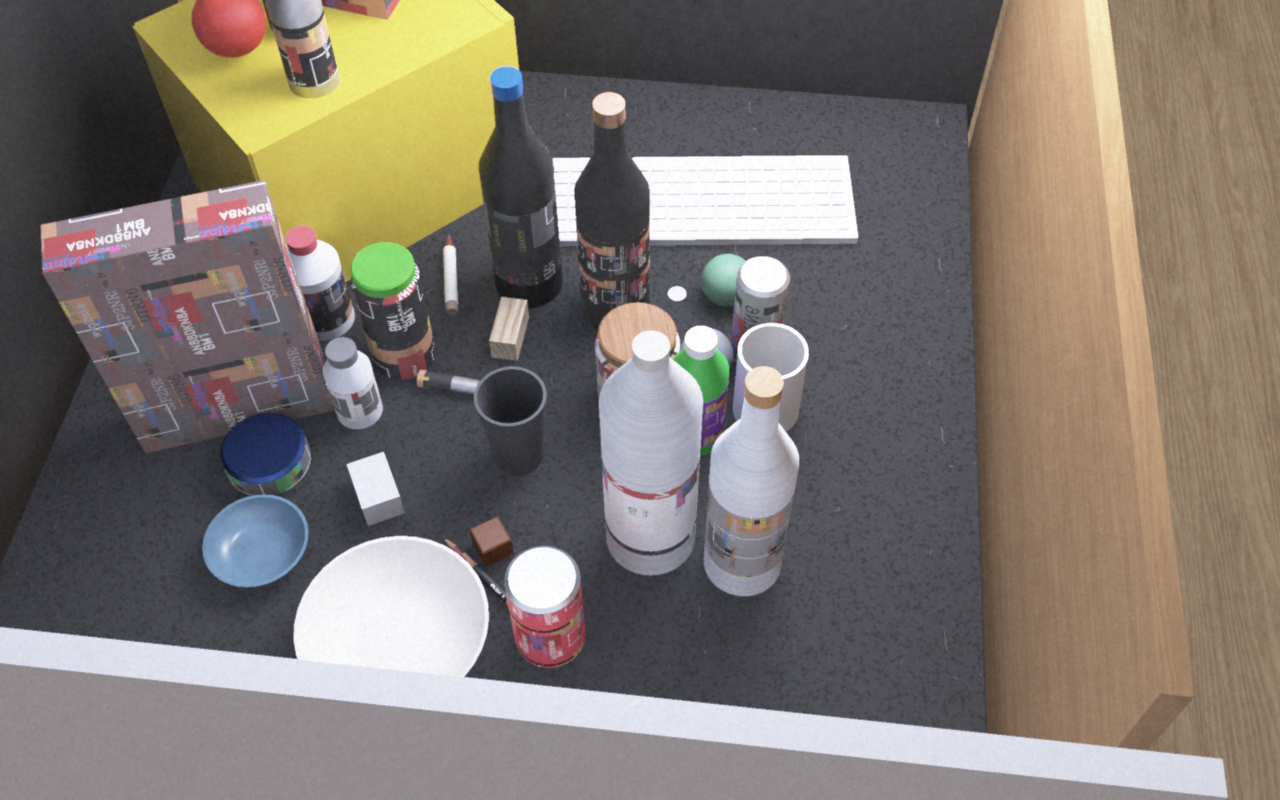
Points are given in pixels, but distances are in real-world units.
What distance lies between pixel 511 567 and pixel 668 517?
150mm

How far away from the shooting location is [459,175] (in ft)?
4.989

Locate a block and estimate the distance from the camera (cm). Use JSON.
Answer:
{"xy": [375, 488], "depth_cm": 132.1}

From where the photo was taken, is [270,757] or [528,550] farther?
[528,550]

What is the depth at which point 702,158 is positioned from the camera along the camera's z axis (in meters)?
1.602

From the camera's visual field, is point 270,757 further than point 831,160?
No

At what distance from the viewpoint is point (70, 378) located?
1518mm

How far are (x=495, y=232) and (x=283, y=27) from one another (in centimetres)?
28.9

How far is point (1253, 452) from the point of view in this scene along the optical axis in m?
2.191

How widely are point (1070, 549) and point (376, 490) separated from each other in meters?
0.653

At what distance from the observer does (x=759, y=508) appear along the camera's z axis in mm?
1153

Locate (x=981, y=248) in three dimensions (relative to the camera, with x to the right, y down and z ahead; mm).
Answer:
(403, -179, 1587)

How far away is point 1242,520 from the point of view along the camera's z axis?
6.952 ft

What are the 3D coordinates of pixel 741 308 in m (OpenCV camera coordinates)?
(0.103, -0.093, 1.363)

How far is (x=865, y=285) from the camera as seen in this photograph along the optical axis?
150.8 centimetres

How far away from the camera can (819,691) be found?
1.234m

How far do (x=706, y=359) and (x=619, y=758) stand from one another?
23.45 inches

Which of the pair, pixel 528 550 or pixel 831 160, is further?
pixel 831 160
